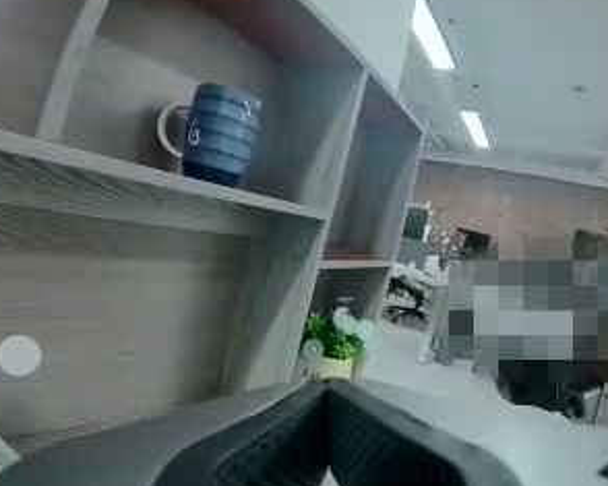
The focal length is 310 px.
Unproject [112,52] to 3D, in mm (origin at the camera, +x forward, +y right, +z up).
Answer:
(270, -207, 195)

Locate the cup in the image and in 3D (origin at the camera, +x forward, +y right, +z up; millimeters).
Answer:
(216,133), at (298, -90, 109)

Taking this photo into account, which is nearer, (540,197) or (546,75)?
(546,75)

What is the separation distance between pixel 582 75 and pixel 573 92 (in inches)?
13.25

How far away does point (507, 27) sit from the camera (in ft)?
6.339

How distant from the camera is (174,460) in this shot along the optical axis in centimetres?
6.2

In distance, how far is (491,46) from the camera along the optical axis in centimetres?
224.3

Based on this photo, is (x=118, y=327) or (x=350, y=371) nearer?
(x=118, y=327)

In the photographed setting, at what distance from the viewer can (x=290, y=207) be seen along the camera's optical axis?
0.358m

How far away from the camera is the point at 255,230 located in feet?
1.604

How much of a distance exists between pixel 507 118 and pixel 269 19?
4.368 metres

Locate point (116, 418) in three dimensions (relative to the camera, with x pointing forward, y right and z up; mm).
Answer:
(392, -270, -254)

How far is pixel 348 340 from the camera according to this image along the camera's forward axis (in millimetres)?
574

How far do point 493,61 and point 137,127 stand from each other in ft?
11.062

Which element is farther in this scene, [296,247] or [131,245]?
[296,247]

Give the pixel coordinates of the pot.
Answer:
(329, 346)

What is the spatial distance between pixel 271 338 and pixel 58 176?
1.127 ft

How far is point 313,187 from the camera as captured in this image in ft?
1.412

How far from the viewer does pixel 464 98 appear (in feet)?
10.939
